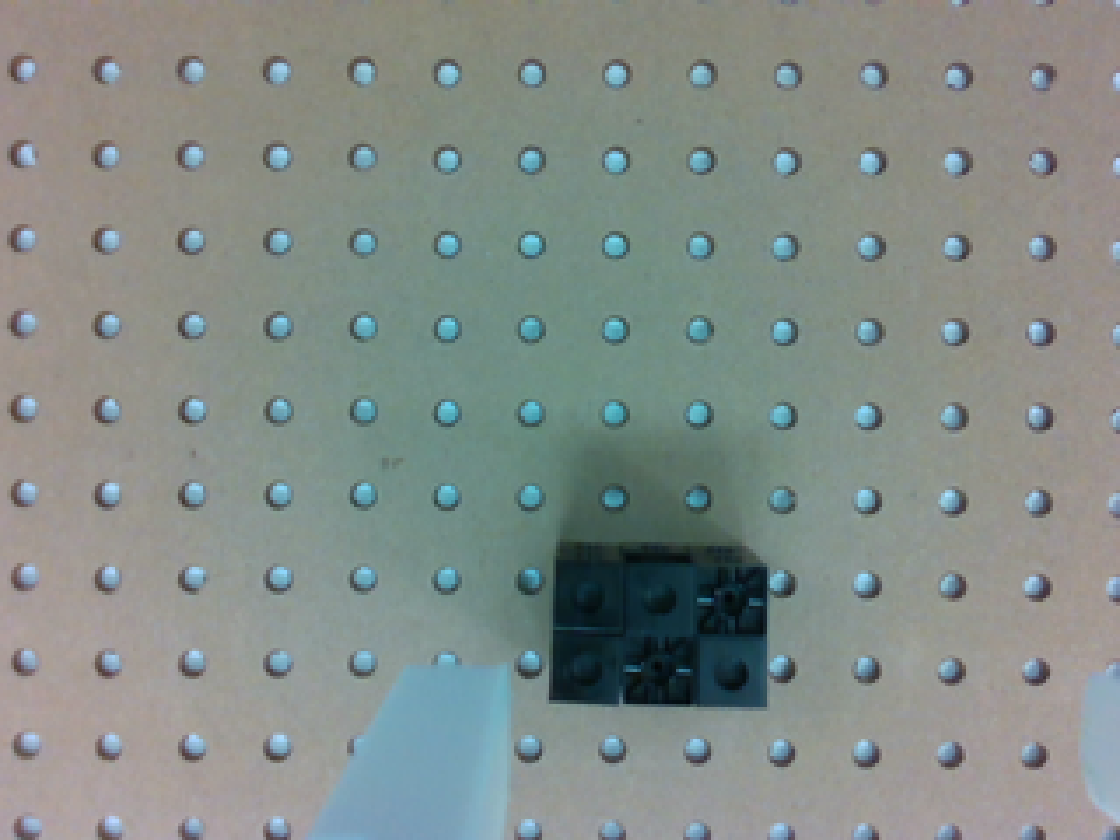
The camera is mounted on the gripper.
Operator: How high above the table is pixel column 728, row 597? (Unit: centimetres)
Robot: 3.7
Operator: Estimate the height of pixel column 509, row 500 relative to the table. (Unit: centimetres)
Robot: 0.0
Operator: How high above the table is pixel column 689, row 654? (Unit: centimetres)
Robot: 3.7
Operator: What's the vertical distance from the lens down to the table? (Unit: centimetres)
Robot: 31.9
